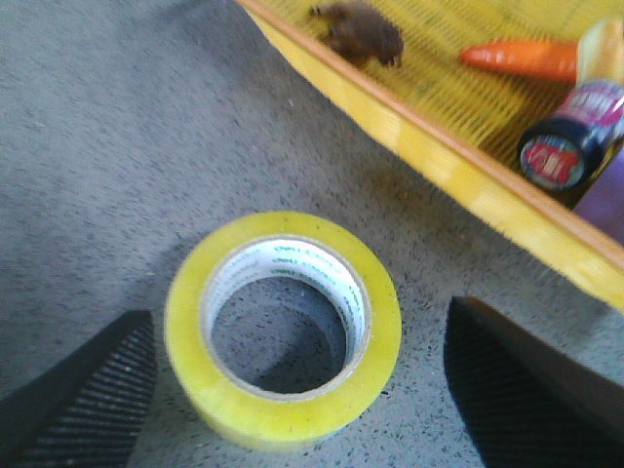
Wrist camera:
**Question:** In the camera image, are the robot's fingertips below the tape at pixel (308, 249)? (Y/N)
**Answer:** Y.

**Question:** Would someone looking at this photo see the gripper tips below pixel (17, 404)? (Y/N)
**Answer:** N.

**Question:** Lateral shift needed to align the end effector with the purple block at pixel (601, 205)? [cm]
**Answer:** 16.2 cm right.

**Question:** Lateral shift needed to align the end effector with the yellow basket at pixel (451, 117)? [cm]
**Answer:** 10.7 cm right.

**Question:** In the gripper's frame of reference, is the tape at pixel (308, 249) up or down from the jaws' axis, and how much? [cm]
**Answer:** 3.1 cm down.

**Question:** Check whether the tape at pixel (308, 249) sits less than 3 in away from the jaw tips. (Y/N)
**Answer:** N.

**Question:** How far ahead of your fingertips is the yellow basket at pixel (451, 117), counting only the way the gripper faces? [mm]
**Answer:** Approx. 260 mm.

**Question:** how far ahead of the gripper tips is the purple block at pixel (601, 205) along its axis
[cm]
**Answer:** Approx. 15.3 cm.

